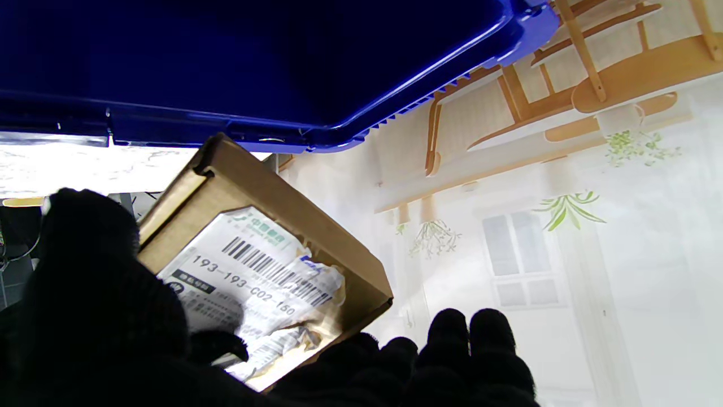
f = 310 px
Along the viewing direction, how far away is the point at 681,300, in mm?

Around 381 millimetres.

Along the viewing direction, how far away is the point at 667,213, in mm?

Around 388 millimetres.

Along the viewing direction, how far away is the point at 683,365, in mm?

Around 373 millimetres.

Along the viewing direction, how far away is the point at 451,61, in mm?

Around 201 millimetres.

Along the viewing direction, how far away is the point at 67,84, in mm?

Around 162 millimetres.

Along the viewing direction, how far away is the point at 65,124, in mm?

Around 166 millimetres.

